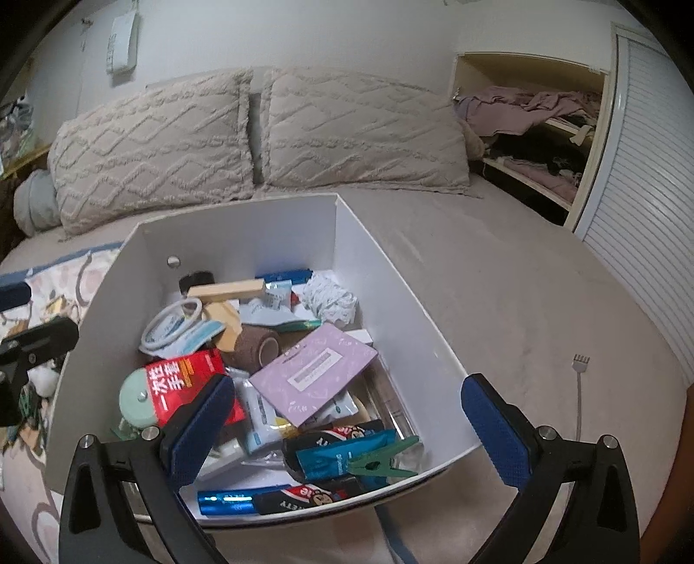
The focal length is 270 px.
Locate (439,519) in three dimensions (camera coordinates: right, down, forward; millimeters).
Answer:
(74, 182, 156)

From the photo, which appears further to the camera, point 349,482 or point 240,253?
point 240,253

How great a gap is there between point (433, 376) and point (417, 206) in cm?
56.7

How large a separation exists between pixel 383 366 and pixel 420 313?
8.9 cm

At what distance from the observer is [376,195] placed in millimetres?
673

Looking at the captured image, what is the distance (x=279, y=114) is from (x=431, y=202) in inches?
18.81

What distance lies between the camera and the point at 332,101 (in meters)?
0.585

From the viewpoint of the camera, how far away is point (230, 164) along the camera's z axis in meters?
0.588

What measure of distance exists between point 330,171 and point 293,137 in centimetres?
13.7

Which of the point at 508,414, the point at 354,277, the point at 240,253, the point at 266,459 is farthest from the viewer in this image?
the point at 240,253

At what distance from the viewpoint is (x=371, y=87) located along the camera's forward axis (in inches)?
24.40

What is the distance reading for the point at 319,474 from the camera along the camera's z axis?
0.478ft

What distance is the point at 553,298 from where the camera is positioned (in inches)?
15.92

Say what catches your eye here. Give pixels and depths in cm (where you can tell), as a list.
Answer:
- open wardrobe shelf (533,126): 63.3 cm
- white louvred door (651,208)
- bed (498,277): 43.2 cm

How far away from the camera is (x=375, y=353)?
223mm

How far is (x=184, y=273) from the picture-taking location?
1.026 ft

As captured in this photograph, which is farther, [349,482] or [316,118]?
[316,118]

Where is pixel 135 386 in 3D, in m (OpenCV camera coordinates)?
(-0.162, 0.066, 0.147)
